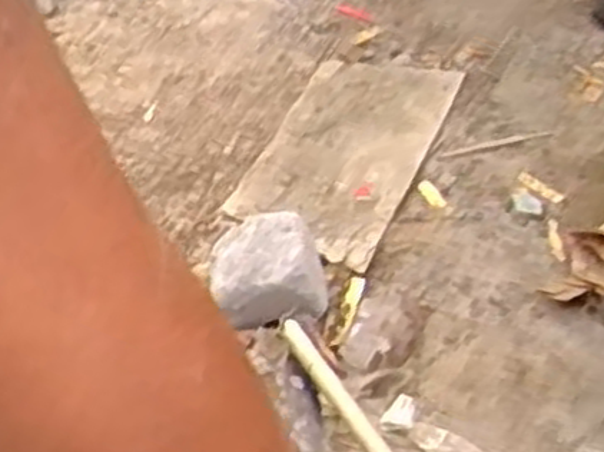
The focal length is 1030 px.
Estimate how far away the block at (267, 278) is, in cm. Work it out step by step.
Edges: (208, 277), (326, 277)
Real span ≈ 11.2 cm
Span in the image = 326 - 208 = 118 px
Distance = focal length * real span / span in the image = 1030 * 11.2 / 118 = 97.8 cm
